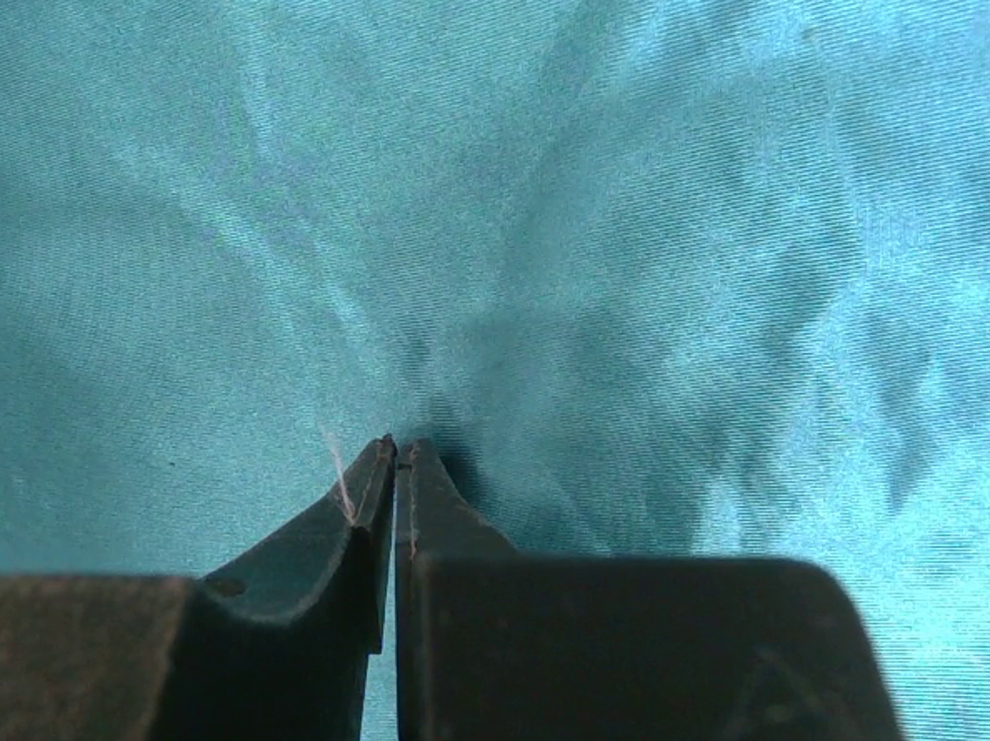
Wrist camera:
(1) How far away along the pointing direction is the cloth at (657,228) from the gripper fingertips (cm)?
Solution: 1.9
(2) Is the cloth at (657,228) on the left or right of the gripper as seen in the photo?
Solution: right
